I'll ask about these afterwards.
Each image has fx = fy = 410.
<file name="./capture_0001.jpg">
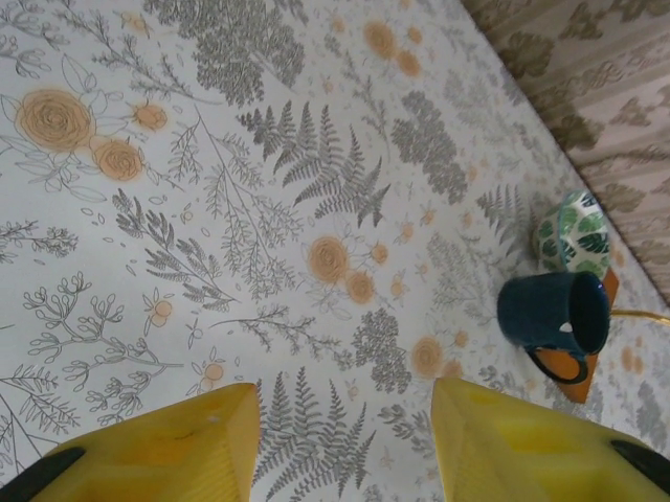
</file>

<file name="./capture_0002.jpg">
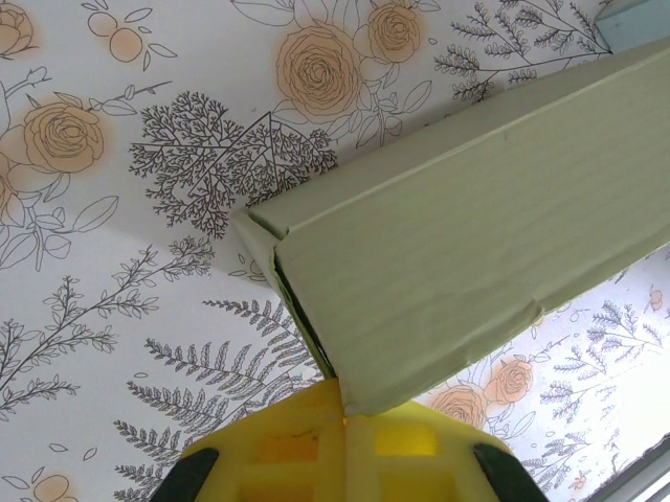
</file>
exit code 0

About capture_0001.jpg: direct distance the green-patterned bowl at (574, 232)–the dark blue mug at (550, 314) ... 18.6 centimetres.
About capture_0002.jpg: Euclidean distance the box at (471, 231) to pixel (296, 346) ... 12.1 centimetres.
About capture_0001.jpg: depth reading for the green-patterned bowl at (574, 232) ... 54.6 centimetres.
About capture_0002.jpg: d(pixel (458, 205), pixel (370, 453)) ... 6.2 centimetres.
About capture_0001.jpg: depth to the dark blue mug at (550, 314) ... 41.7 centimetres.
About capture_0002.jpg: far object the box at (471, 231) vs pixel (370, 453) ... The box at (471, 231).
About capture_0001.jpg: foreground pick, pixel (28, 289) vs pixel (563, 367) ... Pixel (28, 289).
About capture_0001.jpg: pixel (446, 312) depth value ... 42.9 centimetres.
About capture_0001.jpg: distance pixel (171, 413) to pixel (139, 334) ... 21.8 centimetres.
